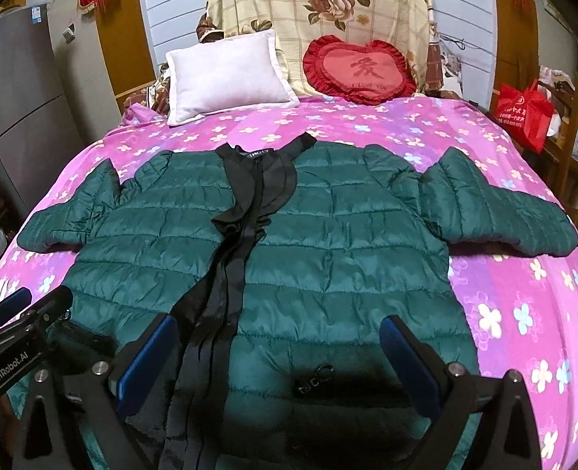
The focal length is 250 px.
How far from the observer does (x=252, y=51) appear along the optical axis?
26.27 inches

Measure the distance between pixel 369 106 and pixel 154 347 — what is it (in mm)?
891

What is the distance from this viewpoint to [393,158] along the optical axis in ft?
1.068

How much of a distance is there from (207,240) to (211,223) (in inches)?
0.97

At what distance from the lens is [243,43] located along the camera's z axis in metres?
0.664

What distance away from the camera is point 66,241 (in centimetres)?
24.9

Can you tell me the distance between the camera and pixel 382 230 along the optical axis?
0.234 m

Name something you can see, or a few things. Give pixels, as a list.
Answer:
- red bag (526, 109)

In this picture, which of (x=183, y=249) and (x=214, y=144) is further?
(x=214, y=144)

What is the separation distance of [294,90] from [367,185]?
2.442 feet

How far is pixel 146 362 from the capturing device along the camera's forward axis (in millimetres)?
70

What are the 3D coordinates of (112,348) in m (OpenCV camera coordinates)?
(-0.152, 0.097, 0.153)

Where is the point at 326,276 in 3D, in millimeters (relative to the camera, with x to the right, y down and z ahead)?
(32, 35, 205)

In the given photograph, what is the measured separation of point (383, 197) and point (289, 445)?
0.254 metres

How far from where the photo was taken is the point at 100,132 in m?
1.191

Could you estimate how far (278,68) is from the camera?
0.702 m

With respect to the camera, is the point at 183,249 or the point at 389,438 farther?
the point at 183,249

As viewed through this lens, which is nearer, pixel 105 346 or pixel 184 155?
pixel 105 346
